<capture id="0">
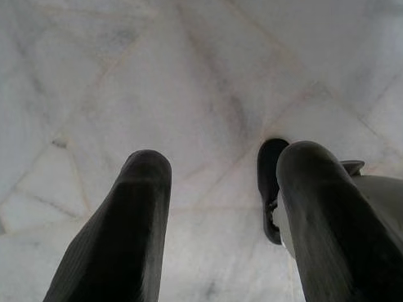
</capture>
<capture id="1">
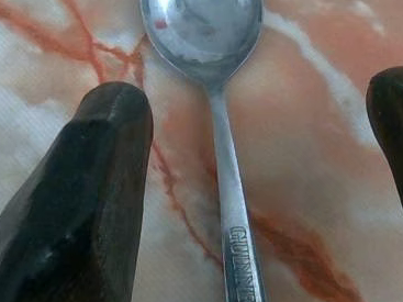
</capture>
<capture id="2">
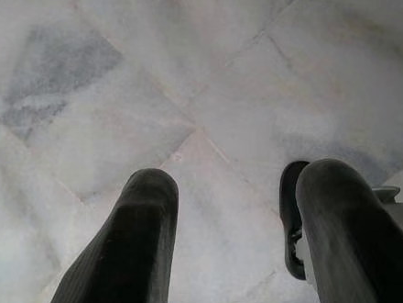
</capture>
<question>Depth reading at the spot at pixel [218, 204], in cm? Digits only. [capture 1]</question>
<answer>12.8</answer>
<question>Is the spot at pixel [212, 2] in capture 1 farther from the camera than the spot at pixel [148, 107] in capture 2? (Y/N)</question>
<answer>N</answer>
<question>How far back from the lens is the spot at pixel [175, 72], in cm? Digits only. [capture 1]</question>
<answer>14.6</answer>
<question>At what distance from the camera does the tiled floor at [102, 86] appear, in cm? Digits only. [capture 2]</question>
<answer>66.4</answer>
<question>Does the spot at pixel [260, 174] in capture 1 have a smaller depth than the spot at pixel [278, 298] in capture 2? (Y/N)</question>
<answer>Y</answer>
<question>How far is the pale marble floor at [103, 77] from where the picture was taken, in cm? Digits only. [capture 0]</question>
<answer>63.3</answer>
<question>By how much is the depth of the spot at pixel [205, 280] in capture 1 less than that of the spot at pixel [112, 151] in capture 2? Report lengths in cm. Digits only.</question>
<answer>54.6</answer>
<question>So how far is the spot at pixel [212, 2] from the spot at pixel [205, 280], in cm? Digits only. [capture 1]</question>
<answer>8.3</answer>
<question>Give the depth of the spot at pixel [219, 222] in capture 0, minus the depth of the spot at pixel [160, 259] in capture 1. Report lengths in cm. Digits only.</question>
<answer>51.1</answer>
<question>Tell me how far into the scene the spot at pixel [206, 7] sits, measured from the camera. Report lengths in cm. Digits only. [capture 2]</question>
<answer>63.3</answer>
